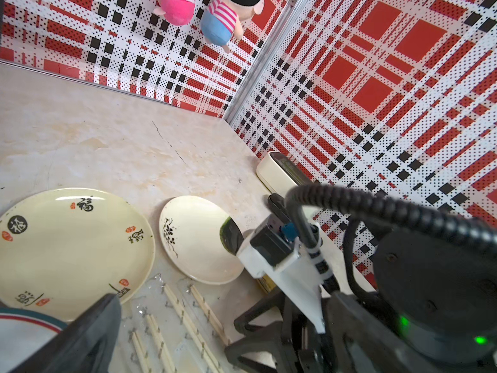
Q1. Tell me how far into the scene the white plate at (71, 244) sits, measured from the camera. No need to be exact.
A1. 235 millimetres

Q2. how far left or right do the fingers have to go to be in line with the white plate at (71, 244)
No need to be exact.
A2. 165 millimetres to the left

